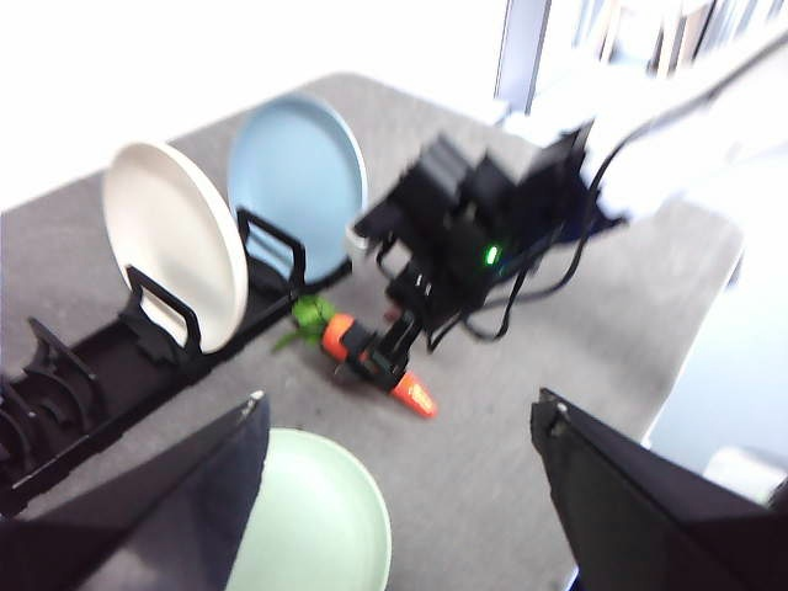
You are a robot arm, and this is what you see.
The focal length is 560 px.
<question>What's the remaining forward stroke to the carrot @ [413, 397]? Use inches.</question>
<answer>roughly 14.1 inches</answer>
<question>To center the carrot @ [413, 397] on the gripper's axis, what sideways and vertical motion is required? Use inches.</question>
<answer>0.4 inches right, 8.2 inches down</answer>
